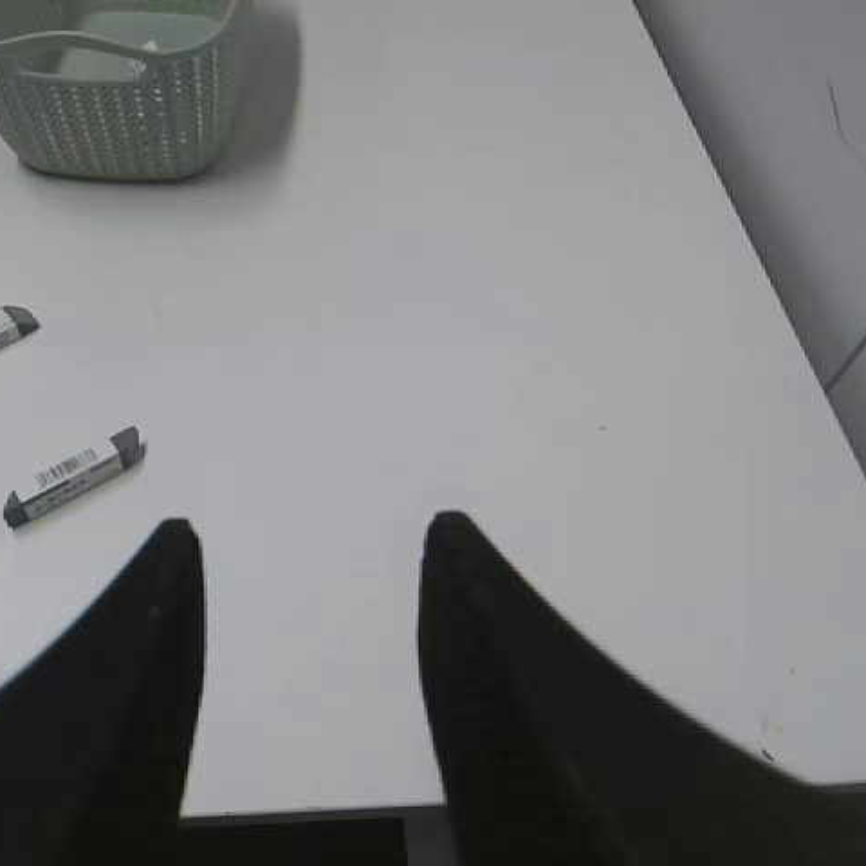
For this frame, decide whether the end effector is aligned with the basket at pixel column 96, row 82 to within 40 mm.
No.
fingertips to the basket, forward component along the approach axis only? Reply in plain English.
370 mm.
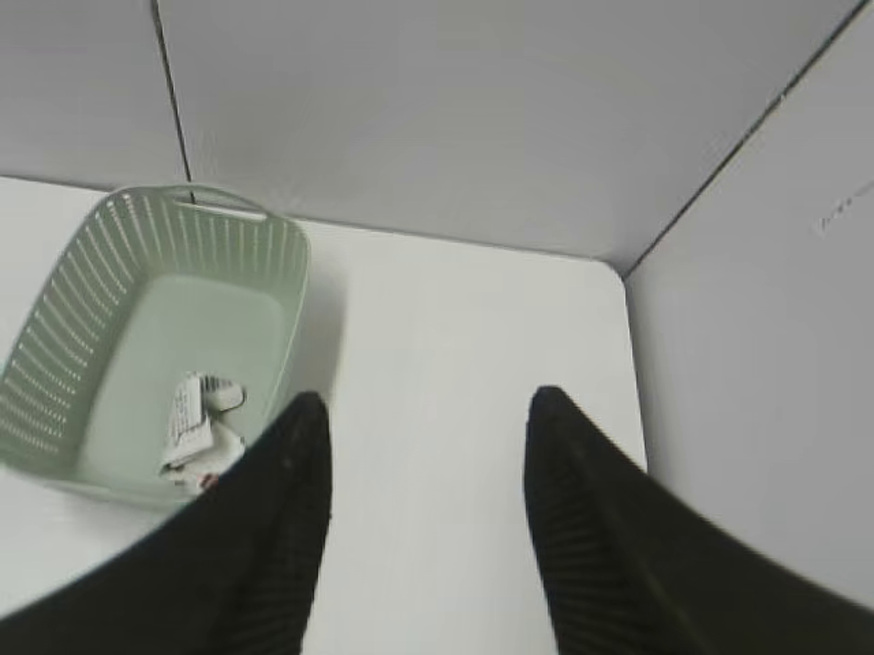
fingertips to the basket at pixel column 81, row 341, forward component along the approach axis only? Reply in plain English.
307 mm.
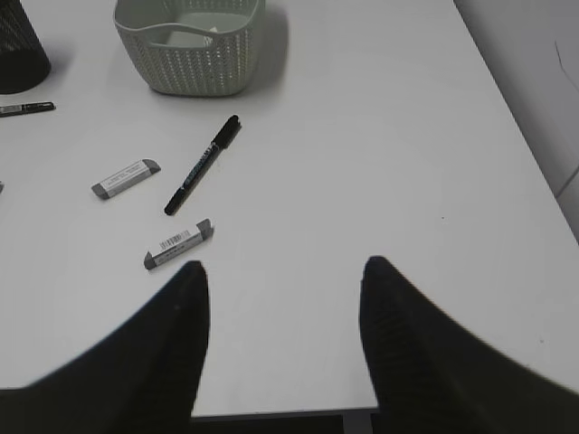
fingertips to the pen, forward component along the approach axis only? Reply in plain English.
319 mm.
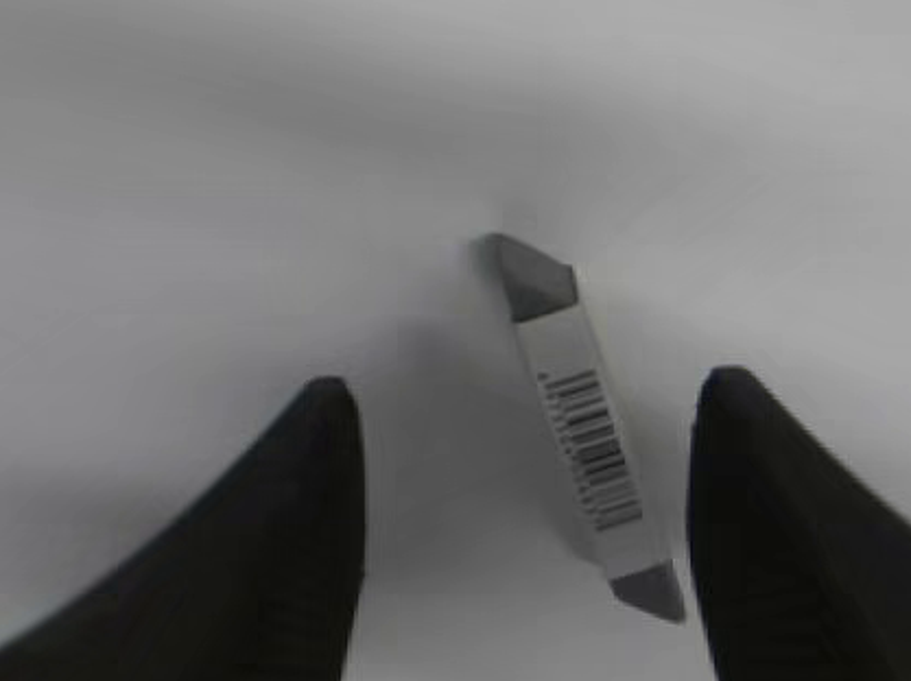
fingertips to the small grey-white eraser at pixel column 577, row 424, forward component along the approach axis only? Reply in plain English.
26 mm.
